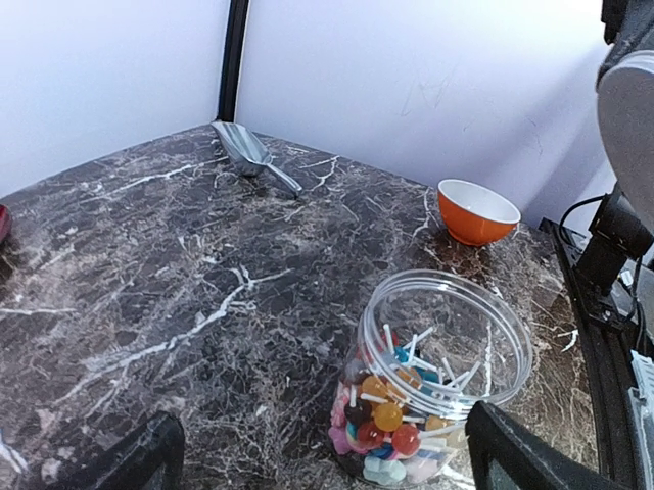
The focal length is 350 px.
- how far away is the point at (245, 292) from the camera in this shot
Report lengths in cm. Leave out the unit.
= 28.8
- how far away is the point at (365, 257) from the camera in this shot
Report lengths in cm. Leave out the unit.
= 36.3
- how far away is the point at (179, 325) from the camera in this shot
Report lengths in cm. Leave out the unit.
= 24.4
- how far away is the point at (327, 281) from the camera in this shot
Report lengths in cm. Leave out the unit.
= 31.9
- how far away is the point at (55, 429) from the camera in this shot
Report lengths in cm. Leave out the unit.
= 14.9
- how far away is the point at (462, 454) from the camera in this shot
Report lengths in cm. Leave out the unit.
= 18.7
